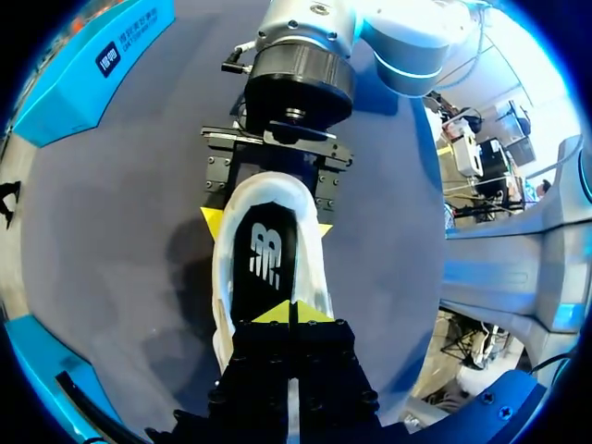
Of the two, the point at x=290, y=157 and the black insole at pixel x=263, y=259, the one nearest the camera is the black insole at pixel x=263, y=259.
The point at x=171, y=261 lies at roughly 188 millimetres from the camera.
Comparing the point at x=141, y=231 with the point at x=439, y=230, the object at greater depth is the point at x=439, y=230.
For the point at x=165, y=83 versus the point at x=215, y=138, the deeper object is the point at x=165, y=83.
